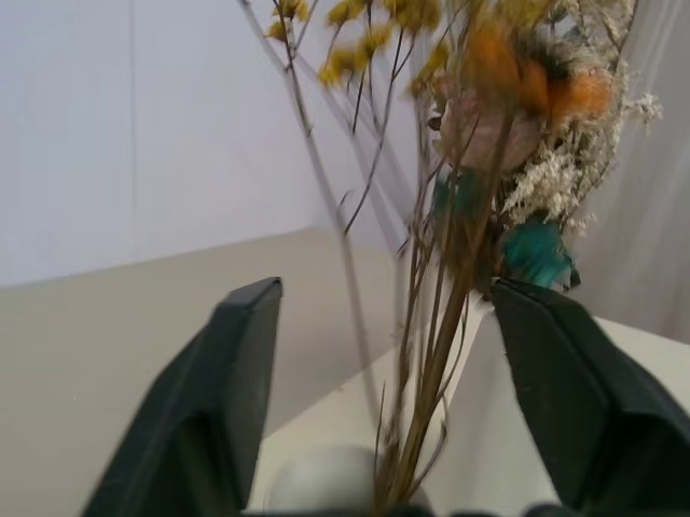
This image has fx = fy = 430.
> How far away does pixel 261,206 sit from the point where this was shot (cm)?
About 77.5 cm.
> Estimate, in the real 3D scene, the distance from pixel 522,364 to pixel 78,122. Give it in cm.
Estimated: 56.8 cm.
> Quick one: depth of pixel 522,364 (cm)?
Estimated at 8.9 cm.
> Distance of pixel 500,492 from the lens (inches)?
The depth is 8.8 in.
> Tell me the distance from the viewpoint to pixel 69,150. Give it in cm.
Somewhere near 49.6 cm.
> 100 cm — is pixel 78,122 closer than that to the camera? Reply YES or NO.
YES
